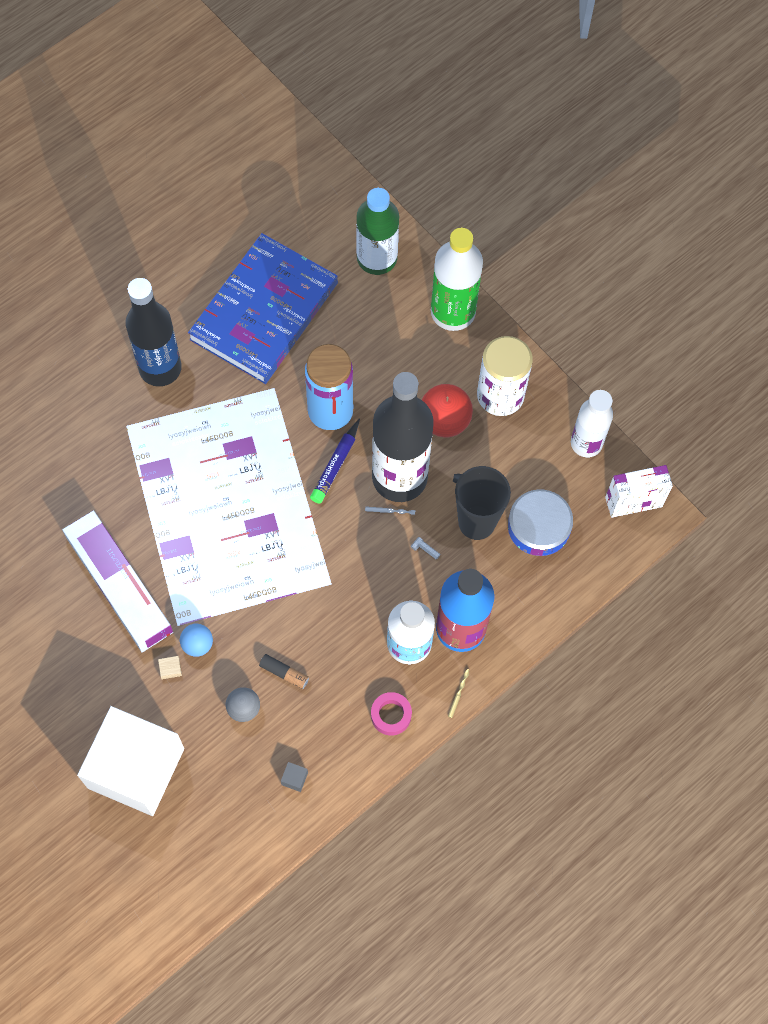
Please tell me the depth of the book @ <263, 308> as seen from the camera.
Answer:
233 centimetres or so.
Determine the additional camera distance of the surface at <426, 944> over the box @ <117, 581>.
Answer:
It's 59 centimetres farther away.
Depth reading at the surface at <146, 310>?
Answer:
Approximately 213 centimetres.
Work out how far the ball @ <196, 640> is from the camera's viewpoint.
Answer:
The camera is 214 centimetres from the ball @ <196, 640>.
